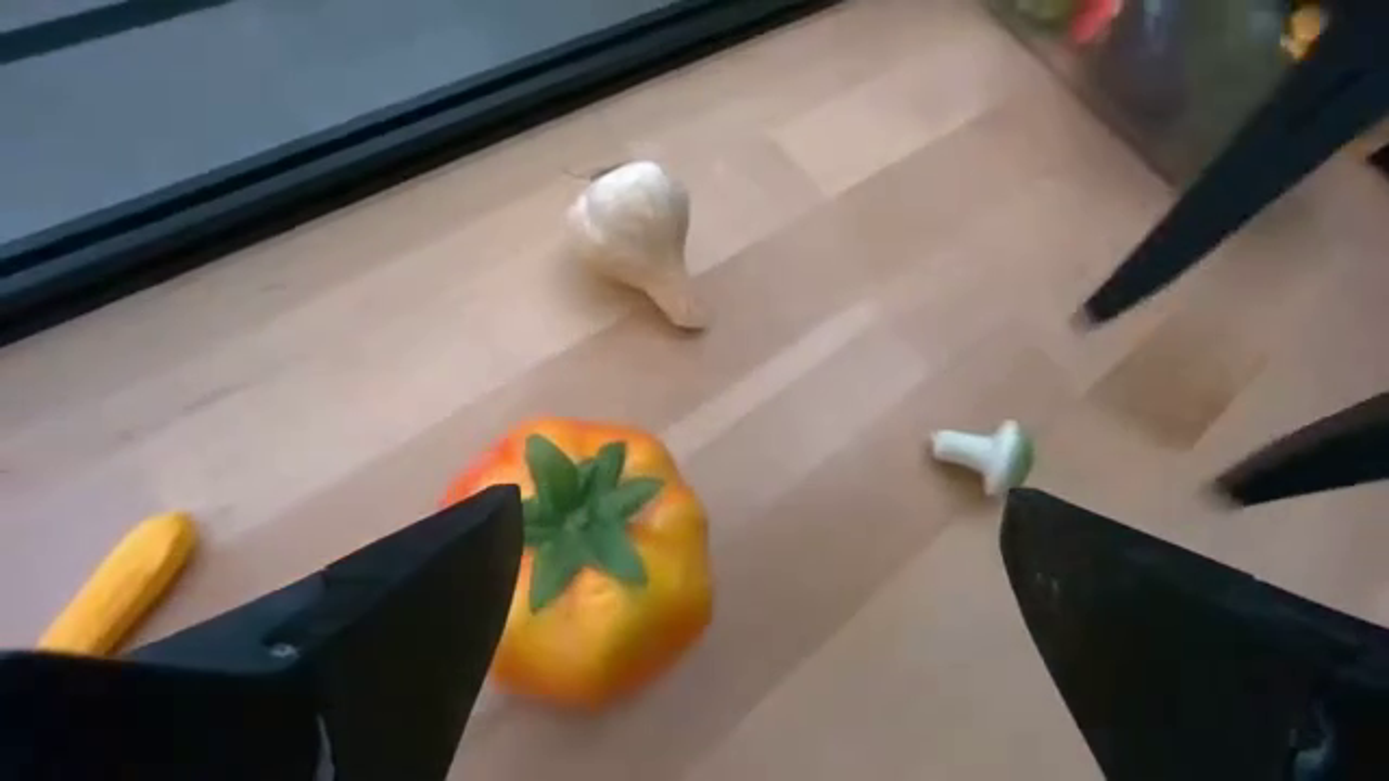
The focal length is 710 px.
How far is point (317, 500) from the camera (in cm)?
22.6
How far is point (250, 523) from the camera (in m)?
0.219
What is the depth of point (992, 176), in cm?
35.1
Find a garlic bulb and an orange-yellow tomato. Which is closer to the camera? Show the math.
Garlic bulb: pixel (630, 215), depth ≈ 24.6 cm
Orange-yellow tomato: pixel (619, 619), depth ≈ 17.3 cm
Depths: 17.3 < 24.6
Closer to the camera: orange-yellow tomato
